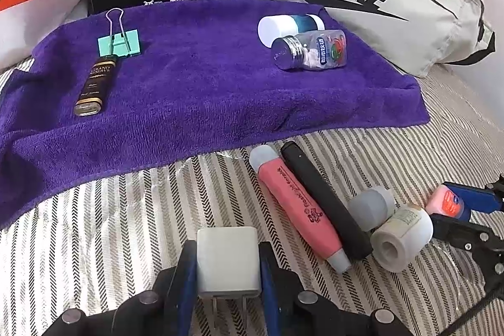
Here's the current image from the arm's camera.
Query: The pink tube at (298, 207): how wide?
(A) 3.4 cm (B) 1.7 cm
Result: (B) 1.7 cm
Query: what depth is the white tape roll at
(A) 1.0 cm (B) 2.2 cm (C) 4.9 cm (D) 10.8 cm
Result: (D) 10.8 cm
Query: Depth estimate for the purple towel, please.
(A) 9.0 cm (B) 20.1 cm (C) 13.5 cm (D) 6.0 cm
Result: (C) 13.5 cm
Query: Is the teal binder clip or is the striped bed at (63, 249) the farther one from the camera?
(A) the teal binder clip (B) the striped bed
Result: (A) the teal binder clip
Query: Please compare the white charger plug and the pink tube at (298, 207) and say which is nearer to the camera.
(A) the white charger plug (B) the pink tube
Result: (A) the white charger plug
